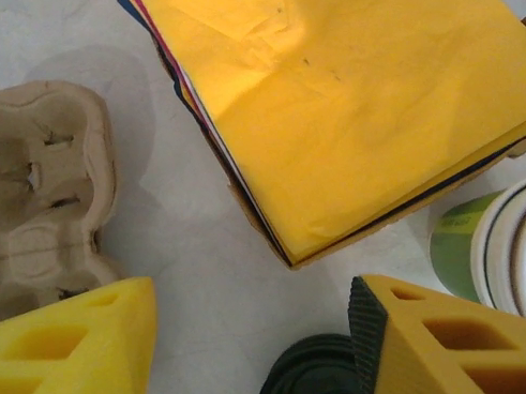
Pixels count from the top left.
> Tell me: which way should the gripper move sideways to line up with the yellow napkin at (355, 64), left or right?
Right.
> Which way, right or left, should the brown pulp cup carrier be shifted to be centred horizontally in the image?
Right.
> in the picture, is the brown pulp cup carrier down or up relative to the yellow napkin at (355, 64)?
Down.
